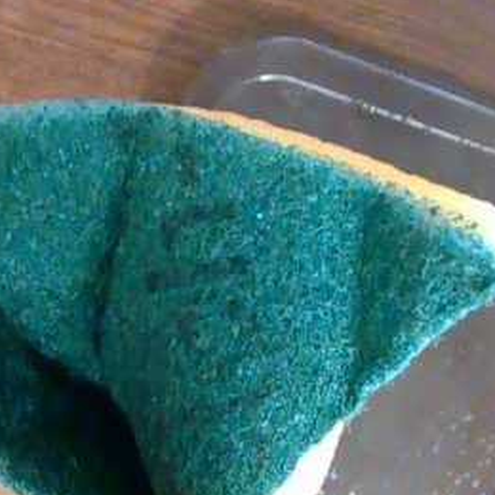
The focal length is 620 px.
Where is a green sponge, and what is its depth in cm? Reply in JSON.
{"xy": [172, 286], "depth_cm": 7.8}
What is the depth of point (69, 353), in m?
0.083
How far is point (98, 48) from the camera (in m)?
0.239
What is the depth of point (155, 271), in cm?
7.9
